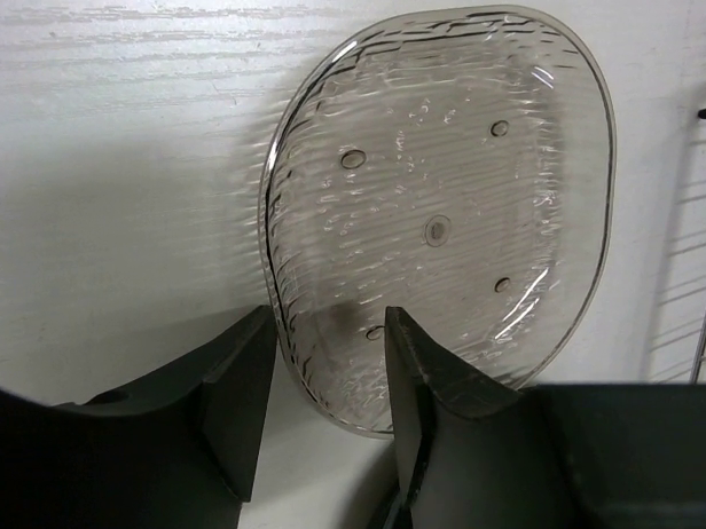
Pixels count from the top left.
The spot at column 704, row 199 is further than the spot at column 335, row 358 by how much? Report lengths in centimeters. Roughly is fine. Digits only.
Answer:
8
How far back from the lens is the spot at column 690, row 215? Report lengths in centimeters. Roughly is fine. Digits only.
Answer:
25
What distance is the spot at column 191, row 9 from the camera at? Report lengths in centimeters. Roughly is fine. Digits only.
Answer:
12
In three-dimensional space, how far apart are the spot at column 191, row 9 and the spot at column 704, row 199? Report lengths in centimeters. Roughly is fine. Digits only.
Answer:
27
Does the spot at column 442, row 384 lie farther from the camera than the spot at column 85, row 235?
Answer:
no
Are the camera and the spot at column 165, row 104 separated by more than 6 cm?
Answer:
yes
